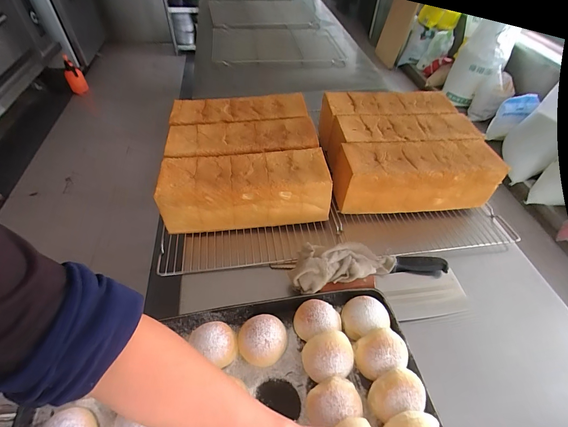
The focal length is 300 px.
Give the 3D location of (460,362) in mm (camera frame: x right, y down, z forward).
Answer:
(333, 280, 563)

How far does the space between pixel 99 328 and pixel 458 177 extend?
708mm

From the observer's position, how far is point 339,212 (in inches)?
28.40

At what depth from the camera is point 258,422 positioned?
0.324 meters

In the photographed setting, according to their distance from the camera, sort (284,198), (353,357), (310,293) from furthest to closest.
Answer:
(284,198) → (310,293) → (353,357)

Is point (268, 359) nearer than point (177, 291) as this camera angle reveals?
Yes

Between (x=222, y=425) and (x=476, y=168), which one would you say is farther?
(x=476, y=168)

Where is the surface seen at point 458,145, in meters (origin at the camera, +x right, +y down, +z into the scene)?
(0.425, -0.166, 0.727)

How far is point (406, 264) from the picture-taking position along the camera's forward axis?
63.0 cm

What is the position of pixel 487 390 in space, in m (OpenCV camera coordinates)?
(0.373, 0.324, 0.547)

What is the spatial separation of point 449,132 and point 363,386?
2.081ft

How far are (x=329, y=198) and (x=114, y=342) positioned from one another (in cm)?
47.7

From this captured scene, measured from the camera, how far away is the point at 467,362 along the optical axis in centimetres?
56.3

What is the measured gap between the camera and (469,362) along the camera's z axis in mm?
563

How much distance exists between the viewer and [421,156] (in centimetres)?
68.0

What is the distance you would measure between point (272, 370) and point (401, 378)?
20.1 cm

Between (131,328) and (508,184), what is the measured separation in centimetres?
249.7

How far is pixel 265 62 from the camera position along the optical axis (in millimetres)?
1273

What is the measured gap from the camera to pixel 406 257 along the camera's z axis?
25.24 inches

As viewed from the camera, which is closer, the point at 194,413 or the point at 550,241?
the point at 194,413

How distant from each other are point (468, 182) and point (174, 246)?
2.257ft

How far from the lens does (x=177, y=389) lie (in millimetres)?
297

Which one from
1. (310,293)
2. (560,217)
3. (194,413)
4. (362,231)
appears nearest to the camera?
(194,413)
